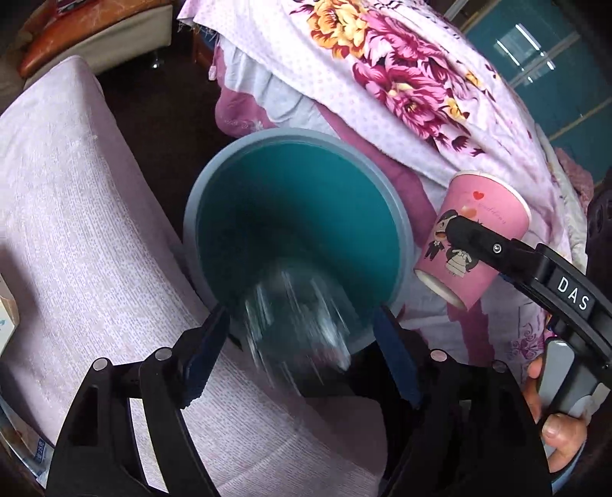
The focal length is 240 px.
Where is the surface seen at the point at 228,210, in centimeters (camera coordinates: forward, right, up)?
(26.0, -8.2, 4.5)

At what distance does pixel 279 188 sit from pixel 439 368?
0.28 m

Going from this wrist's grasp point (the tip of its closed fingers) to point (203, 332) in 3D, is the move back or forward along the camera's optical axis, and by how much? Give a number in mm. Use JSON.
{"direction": "back", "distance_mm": 44}

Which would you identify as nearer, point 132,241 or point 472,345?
point 132,241

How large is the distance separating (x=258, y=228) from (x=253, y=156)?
10.6cm

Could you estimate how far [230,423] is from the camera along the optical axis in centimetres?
10.2

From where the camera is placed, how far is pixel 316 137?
9.50 inches

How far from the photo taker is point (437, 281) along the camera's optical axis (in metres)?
0.13

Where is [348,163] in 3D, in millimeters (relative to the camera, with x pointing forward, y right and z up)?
(265, 58, 102)

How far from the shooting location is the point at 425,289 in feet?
1.15

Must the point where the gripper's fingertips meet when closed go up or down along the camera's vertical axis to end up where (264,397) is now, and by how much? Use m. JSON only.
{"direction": "down", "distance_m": 0.051}

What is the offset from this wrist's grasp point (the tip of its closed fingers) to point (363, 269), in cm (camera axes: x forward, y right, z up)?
(17.3, 8.6, 0.8)

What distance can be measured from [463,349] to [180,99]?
116.8 cm

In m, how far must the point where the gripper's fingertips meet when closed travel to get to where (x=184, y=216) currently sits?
0.12

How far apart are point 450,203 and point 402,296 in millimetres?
118

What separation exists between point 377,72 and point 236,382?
0.31 m

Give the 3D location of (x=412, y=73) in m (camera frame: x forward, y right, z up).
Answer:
(0.181, 0.124, 0.191)

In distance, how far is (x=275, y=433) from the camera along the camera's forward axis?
0.353 feet

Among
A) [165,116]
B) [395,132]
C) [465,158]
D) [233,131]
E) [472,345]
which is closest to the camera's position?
[465,158]

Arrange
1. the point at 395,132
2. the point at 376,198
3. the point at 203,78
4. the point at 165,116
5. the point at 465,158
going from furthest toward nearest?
the point at 203,78, the point at 165,116, the point at 376,198, the point at 395,132, the point at 465,158

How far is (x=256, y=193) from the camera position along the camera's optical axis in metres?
0.29

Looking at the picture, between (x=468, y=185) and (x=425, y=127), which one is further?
(x=425, y=127)

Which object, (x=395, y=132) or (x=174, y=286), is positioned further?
(x=395, y=132)

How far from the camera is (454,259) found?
12.2 centimetres

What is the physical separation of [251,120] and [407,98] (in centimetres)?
36.4

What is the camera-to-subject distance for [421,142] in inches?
8.30

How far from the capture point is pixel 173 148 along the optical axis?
0.67m
